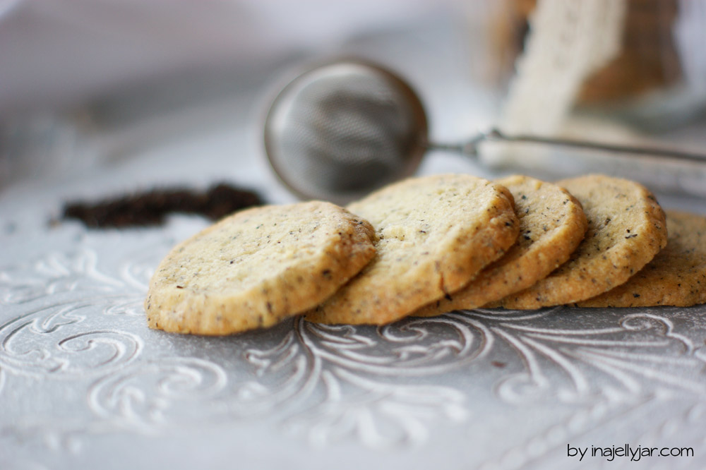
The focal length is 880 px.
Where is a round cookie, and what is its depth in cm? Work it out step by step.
Position in the image: (257, 269)
Opposite edges: (145, 307), (371, 229)
Size in the image = √((371 − 145)² + (307 − 229)²) = 239 px
Real size ≈ 5.3 cm
Distance = focal length × real size / size in the image = 880 × 5.3 / 239 = 19.5 cm
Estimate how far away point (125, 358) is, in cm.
18.9
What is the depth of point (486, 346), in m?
0.185
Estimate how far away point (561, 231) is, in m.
0.192
